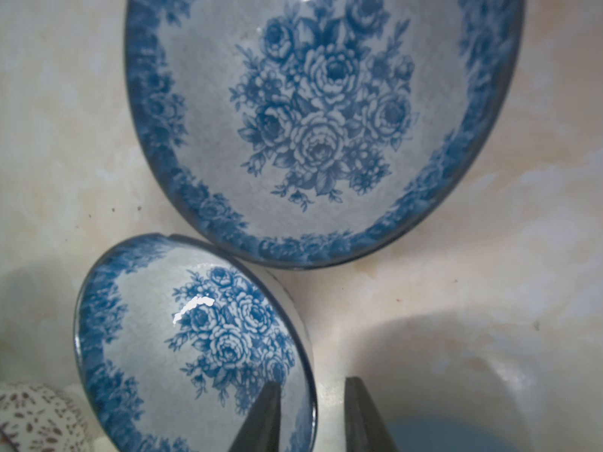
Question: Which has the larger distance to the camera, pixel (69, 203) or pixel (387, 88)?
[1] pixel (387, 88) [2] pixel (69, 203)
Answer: [2]

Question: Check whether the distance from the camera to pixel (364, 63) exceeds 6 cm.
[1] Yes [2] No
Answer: [1]

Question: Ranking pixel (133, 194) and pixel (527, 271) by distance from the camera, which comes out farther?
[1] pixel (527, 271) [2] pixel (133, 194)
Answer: [2]

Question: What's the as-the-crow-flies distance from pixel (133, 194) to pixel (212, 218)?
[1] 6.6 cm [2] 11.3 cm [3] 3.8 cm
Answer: [2]

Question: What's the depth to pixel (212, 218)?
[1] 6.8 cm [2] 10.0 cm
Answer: [2]

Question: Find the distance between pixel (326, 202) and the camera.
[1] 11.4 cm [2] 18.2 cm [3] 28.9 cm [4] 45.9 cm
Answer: [1]

